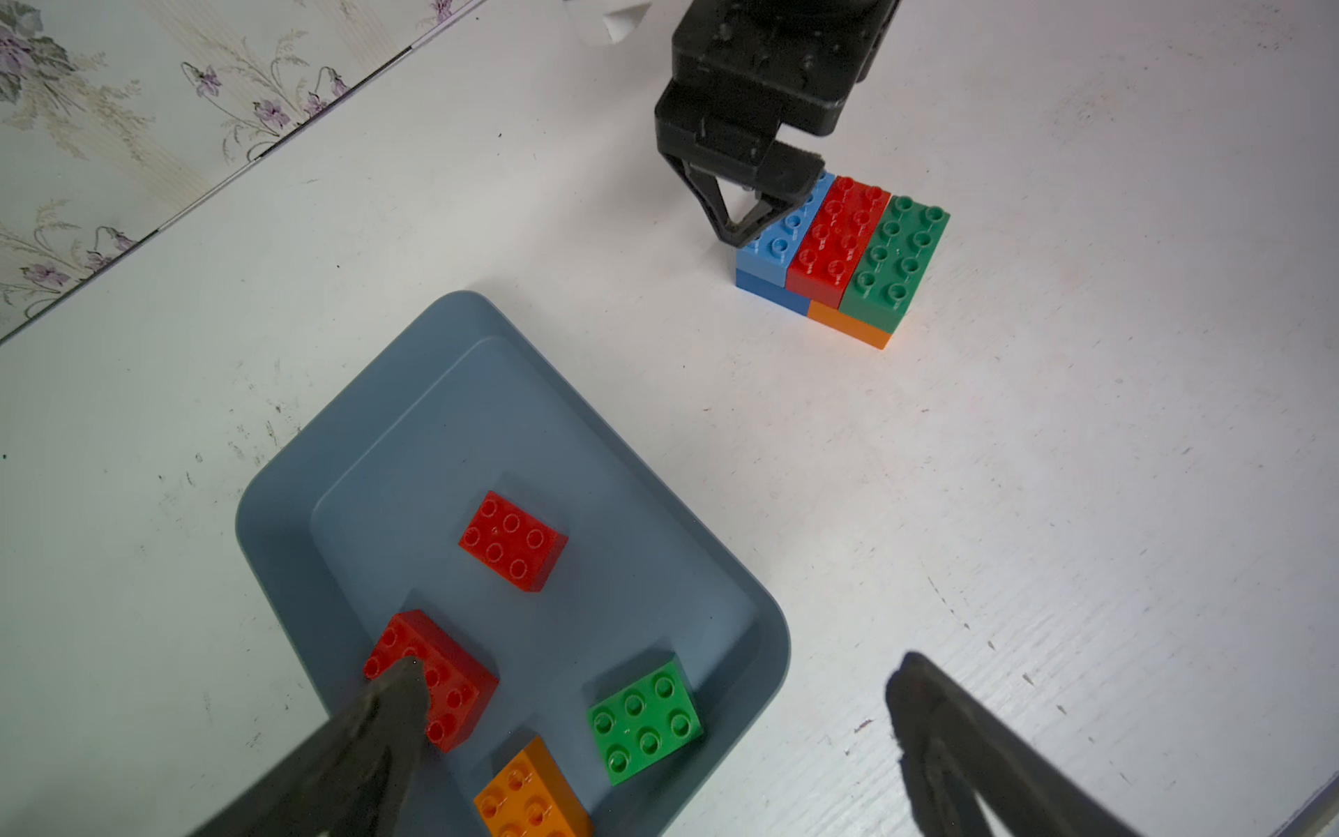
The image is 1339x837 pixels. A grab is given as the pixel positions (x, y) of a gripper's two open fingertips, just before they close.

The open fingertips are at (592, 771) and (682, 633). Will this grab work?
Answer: Yes

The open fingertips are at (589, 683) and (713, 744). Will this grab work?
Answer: No

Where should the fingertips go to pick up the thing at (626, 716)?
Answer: [[594, 763], [704, 663]]

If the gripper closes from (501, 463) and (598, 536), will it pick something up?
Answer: No

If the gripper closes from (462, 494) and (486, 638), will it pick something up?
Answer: No

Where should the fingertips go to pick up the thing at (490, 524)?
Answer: [[496, 589], [546, 497]]

